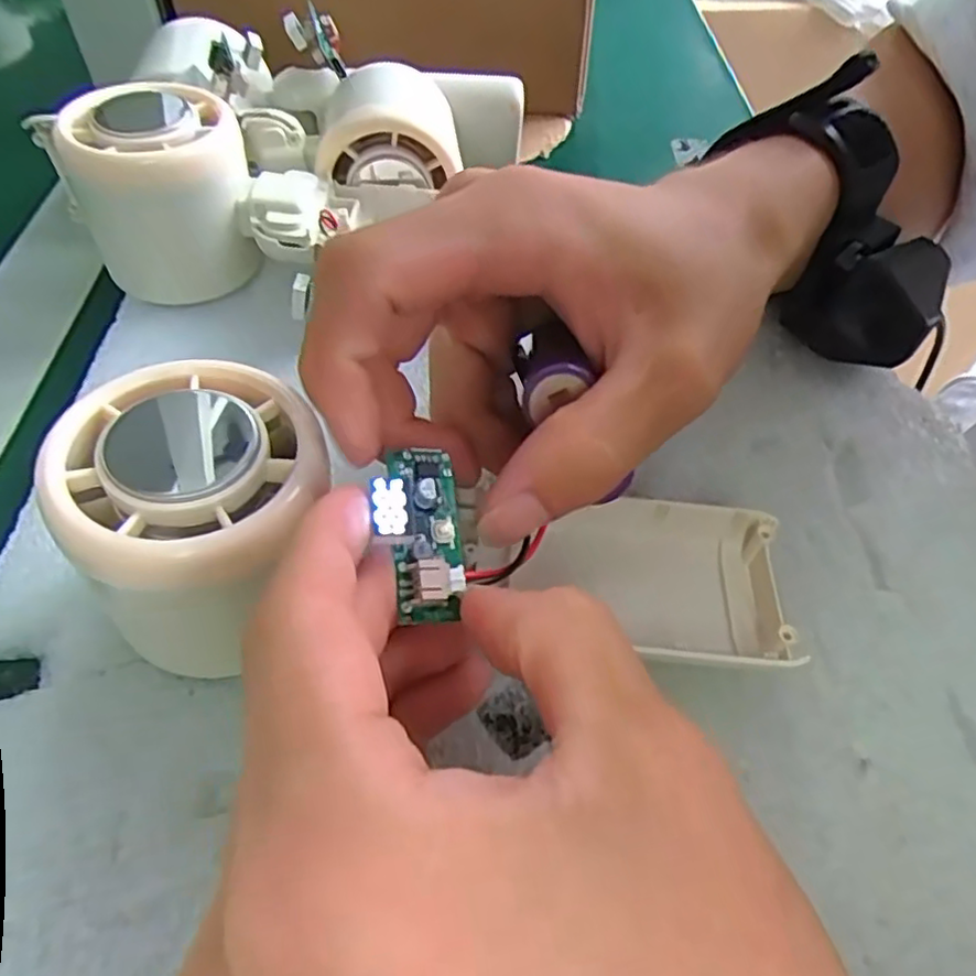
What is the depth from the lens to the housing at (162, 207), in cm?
24.9
